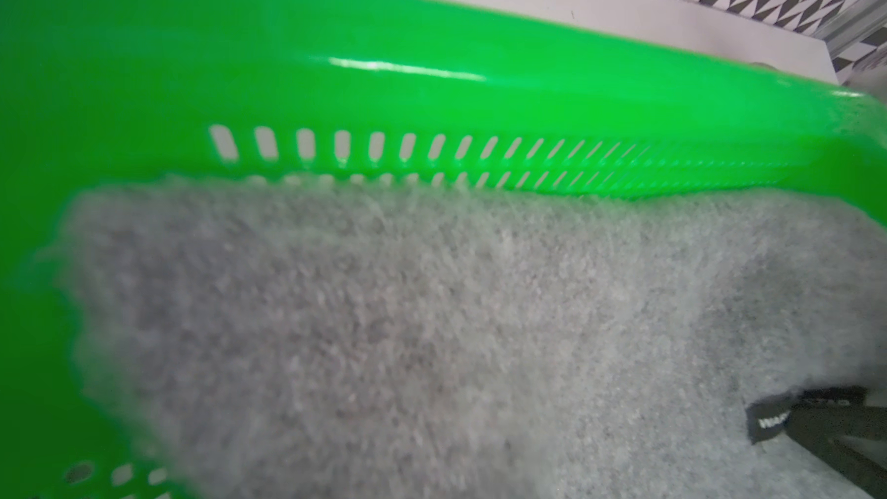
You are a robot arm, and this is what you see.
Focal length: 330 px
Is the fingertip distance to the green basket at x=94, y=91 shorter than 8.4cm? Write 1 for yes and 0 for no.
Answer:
0
